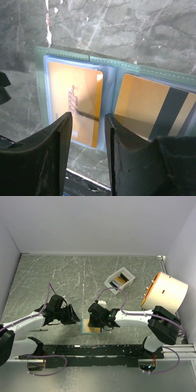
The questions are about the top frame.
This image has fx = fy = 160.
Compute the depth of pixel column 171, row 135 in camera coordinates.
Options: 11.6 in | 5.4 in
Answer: 5.4 in
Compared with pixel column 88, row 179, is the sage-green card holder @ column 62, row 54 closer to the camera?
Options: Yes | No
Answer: Yes
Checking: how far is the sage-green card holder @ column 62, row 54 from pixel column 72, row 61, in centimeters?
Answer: 1.6 cm
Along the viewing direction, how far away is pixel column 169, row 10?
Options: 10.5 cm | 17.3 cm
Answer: 10.5 cm
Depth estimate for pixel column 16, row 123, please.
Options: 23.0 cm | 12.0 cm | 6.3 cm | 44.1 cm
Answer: 23.0 cm
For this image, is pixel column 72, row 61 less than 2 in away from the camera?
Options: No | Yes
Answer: No
